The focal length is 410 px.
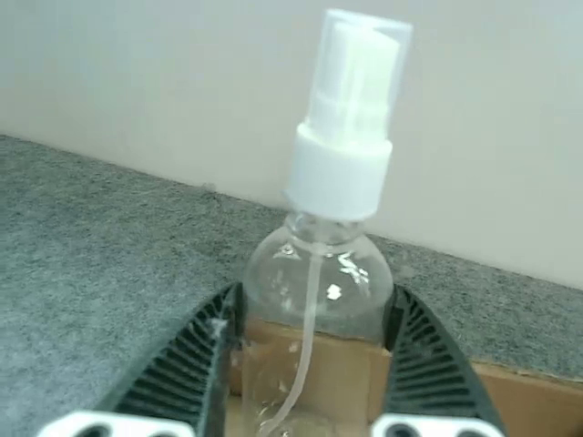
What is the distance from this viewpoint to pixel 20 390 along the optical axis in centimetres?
17.0

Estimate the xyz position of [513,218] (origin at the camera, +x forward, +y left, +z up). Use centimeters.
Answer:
(25.2, -12.9, 0.0)

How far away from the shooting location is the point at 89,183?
1.017ft

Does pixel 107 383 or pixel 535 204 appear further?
pixel 535 204

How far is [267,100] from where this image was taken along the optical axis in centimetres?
27.3

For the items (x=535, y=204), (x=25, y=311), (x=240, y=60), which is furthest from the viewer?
(x=240, y=60)

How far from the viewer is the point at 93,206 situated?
28.6 cm

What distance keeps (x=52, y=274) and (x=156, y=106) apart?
0.142 meters

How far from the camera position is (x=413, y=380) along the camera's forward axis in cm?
8.7

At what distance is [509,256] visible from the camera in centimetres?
26.4

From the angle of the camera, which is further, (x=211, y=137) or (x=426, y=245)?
(x=211, y=137)

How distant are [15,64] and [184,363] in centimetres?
35.9

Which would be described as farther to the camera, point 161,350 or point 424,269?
point 424,269

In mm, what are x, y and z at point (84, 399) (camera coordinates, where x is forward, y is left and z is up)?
(169, 89, -74)

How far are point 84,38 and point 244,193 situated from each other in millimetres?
162

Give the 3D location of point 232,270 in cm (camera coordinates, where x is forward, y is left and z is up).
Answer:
(24.1, 4.1, -3.0)

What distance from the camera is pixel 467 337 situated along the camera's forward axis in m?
0.212

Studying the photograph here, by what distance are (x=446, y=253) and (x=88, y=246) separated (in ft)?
0.740

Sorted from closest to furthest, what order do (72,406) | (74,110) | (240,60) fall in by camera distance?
(72,406)
(240,60)
(74,110)

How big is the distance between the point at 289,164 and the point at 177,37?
11.2cm

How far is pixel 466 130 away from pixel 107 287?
0.720ft

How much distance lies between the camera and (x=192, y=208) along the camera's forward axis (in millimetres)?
293

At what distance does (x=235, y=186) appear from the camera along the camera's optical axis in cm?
31.5
